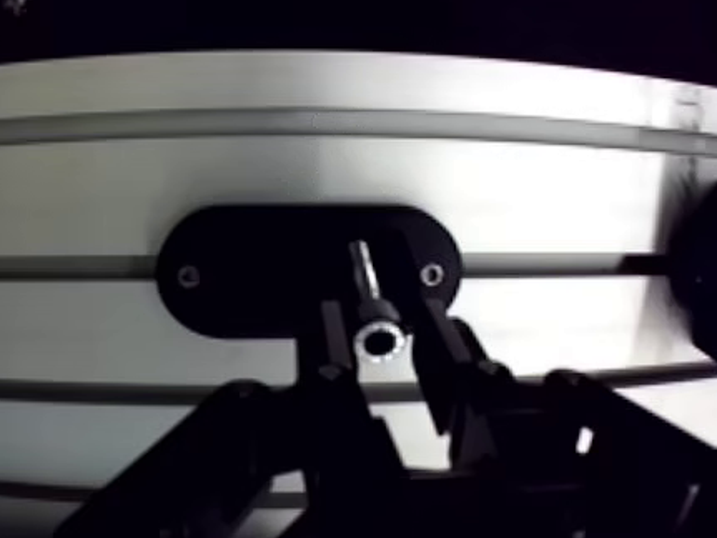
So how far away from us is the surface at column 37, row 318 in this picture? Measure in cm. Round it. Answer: 21
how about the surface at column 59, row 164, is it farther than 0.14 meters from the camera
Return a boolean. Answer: true
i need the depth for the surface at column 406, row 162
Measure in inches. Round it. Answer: 9
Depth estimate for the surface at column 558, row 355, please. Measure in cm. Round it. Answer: 25
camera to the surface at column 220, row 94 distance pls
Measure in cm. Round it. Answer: 20
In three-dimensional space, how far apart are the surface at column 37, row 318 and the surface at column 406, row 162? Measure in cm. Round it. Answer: 15
